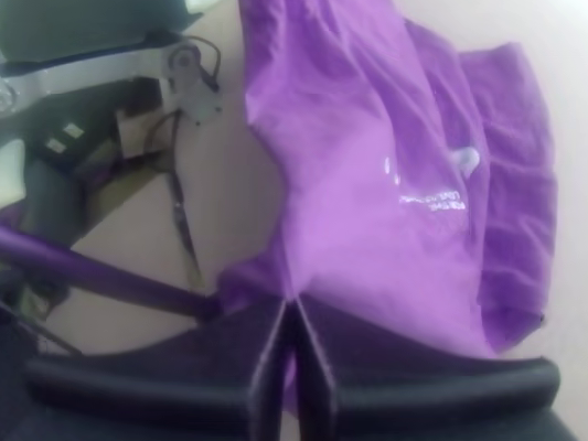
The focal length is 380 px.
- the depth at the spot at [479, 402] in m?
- about 0.037 m
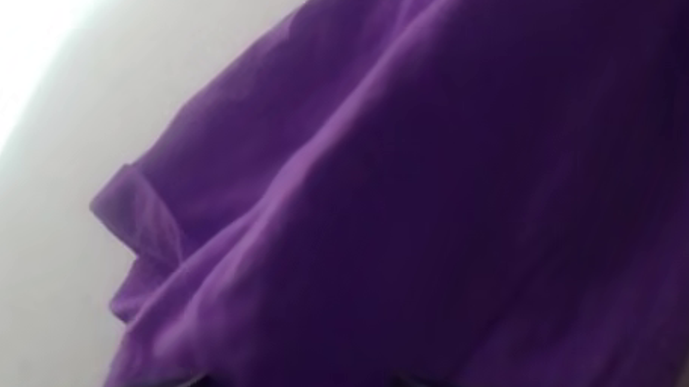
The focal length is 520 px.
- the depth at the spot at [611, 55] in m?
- about 0.113 m
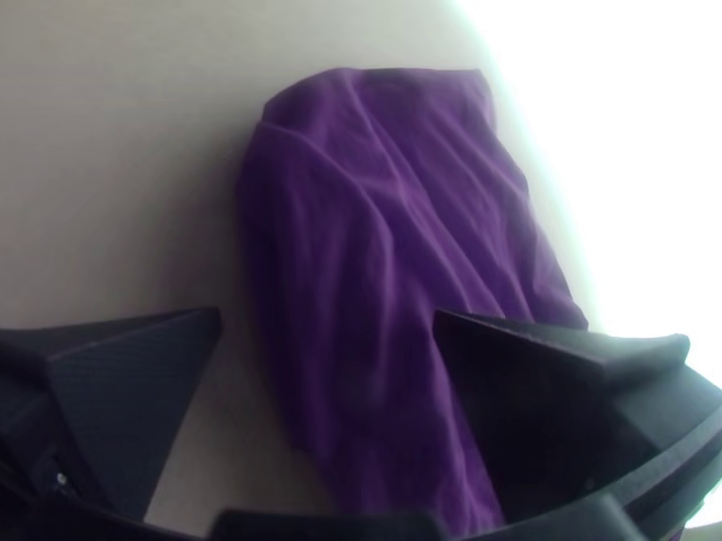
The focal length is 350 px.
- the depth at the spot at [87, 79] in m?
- about 0.119 m
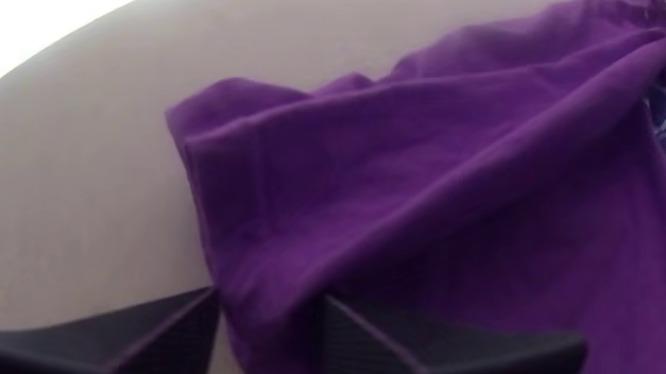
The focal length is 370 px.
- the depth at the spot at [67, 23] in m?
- about 0.206 m
